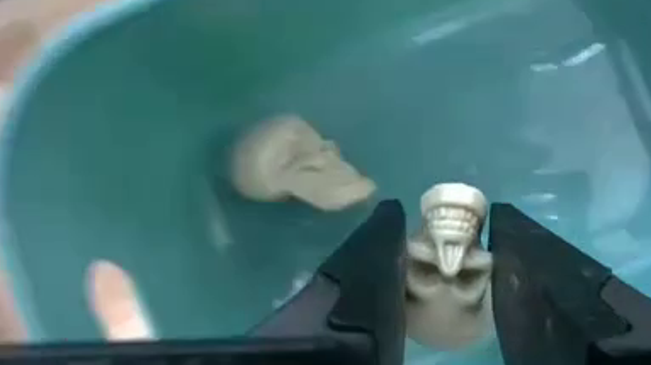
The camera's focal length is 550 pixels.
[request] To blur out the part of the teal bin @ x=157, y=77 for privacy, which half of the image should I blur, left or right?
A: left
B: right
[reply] A
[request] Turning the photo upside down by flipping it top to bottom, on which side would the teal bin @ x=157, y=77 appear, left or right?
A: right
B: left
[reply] B
